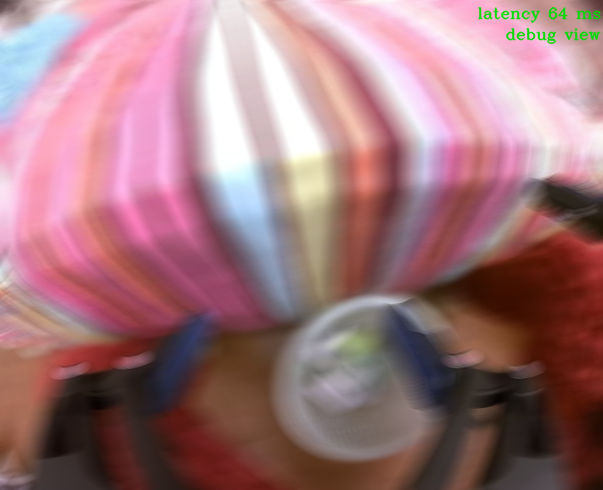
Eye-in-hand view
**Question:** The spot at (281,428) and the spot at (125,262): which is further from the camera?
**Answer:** The spot at (281,428)

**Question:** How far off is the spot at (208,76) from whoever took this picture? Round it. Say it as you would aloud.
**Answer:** Fourteen centimetres

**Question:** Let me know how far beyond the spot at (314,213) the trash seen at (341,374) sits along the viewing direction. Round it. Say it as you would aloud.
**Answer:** Twenty-six centimetres

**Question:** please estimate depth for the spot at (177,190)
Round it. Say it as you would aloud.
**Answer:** Twelve centimetres

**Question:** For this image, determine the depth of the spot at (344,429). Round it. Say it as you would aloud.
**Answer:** Thirty-four centimetres

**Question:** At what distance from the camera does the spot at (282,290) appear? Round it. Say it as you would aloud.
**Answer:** Twenty-three centimetres

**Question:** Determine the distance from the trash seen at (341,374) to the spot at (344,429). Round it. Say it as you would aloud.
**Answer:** Eleven centimetres

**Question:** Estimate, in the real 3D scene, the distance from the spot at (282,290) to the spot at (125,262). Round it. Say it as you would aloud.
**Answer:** Fourteen centimetres

